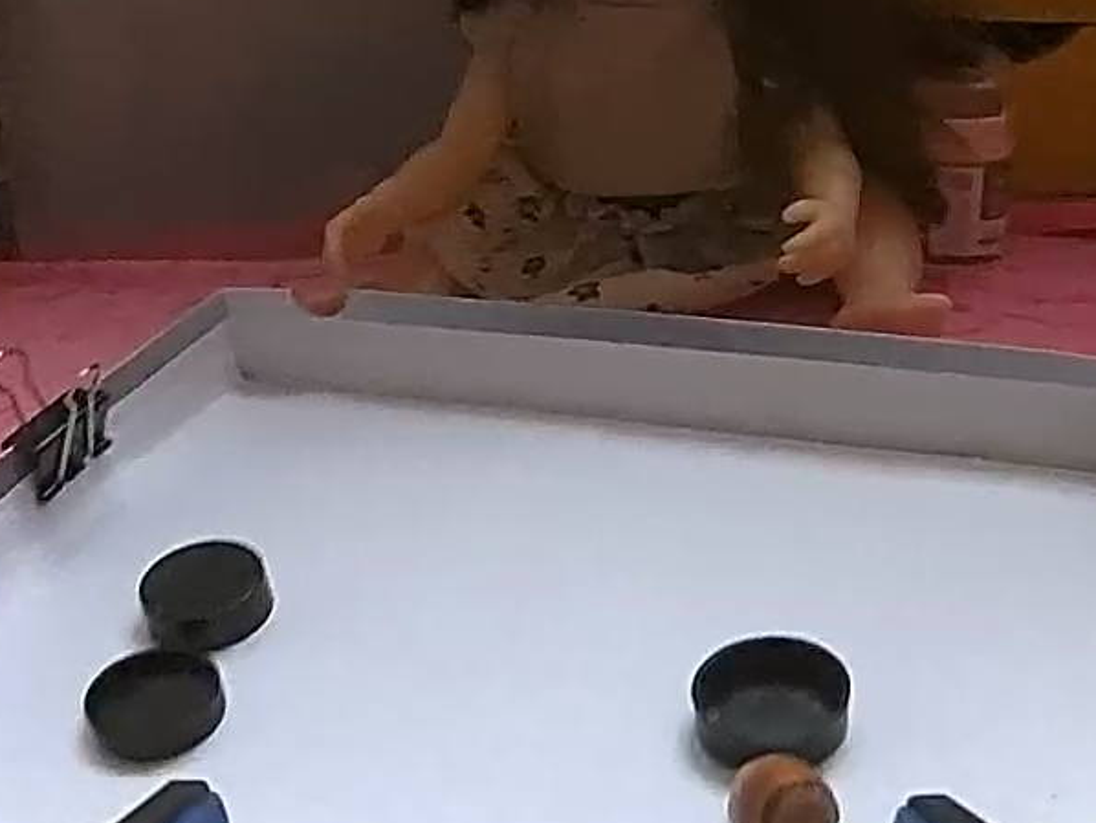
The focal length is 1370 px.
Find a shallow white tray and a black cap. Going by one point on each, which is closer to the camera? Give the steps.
Shallow white tray: pixel (501, 514), depth ~ 37.1 cm
Black cap: pixel (206, 596), depth ~ 33.4 cm
Depths: 33.4 < 37.1
Closer: black cap
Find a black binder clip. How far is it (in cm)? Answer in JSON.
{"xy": [63, 431], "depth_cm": 37.2}
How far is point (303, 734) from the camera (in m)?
0.304
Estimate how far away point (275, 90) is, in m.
0.549
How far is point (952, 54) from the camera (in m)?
0.442
